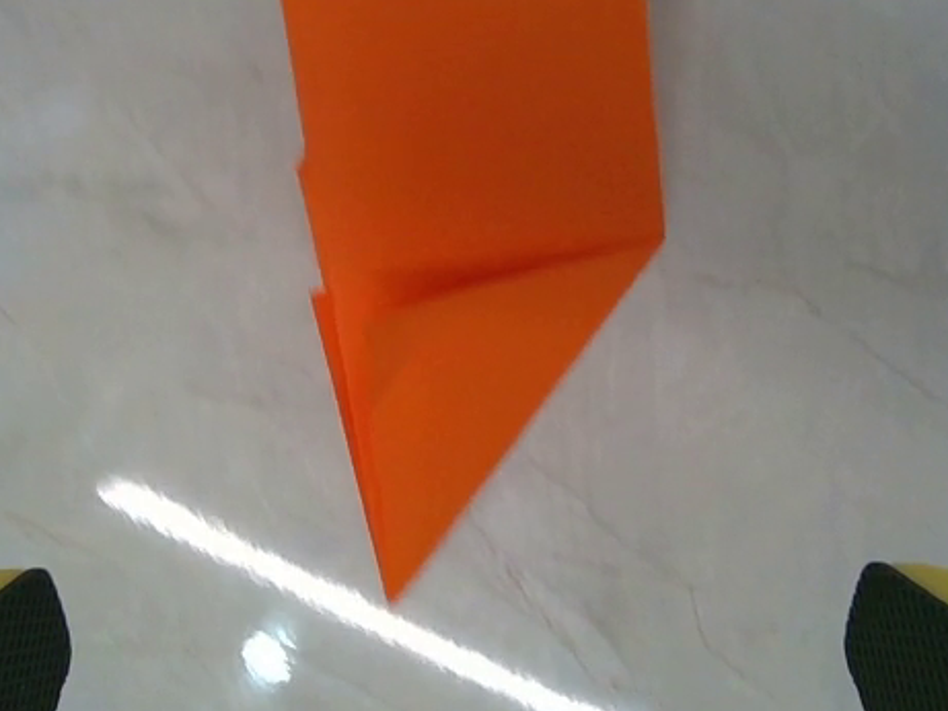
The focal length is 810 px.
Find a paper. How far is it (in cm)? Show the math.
Pixel: (467, 19)
Edges: (318, 248), (661, 208)
Apparent size = √((661 - 318)² + (248 - 208)²) = 345 px
Real size ≈ 9.6 cm
Depth = focal length · real size / apparent size = 810 · 9.6 / 345 = 22.5 cm
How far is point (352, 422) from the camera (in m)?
0.231
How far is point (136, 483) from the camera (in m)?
0.254
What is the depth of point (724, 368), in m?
0.222
